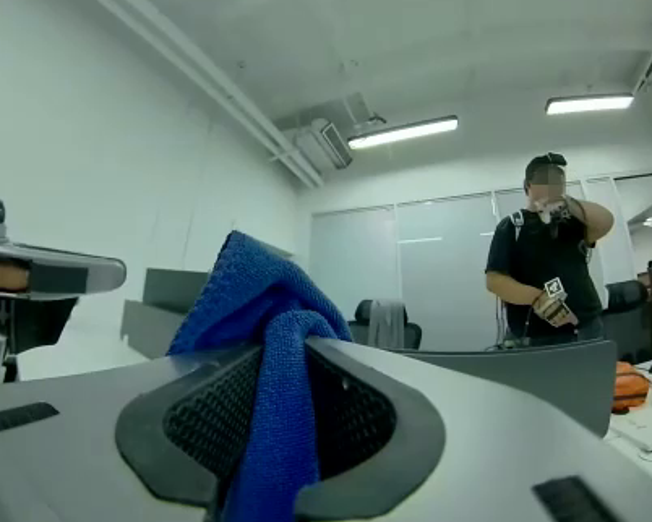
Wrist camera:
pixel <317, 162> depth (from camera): 3.265 m
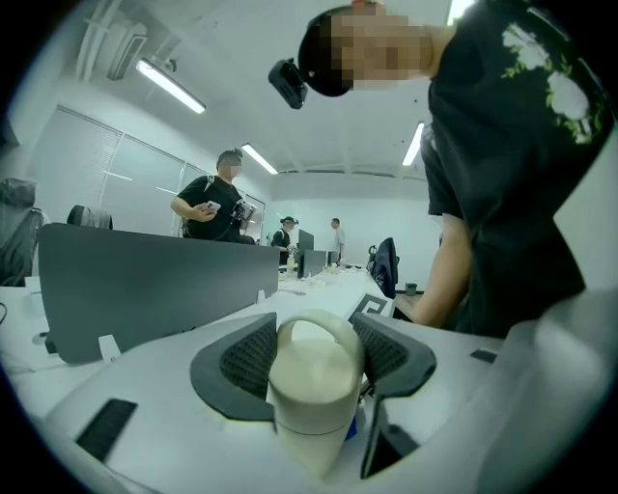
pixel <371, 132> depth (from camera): 2.383 m
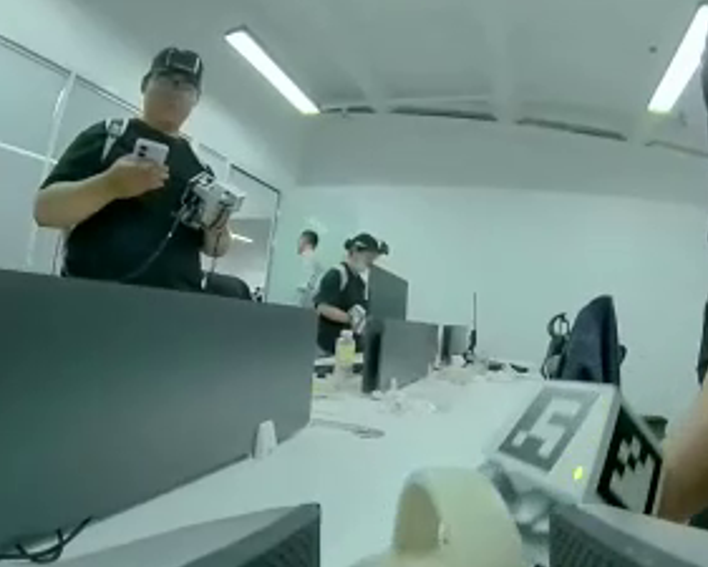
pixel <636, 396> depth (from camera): 2.969 m
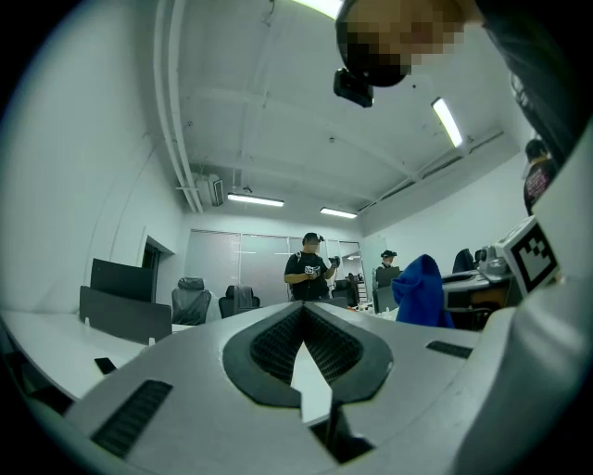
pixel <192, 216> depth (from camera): 2.746 m
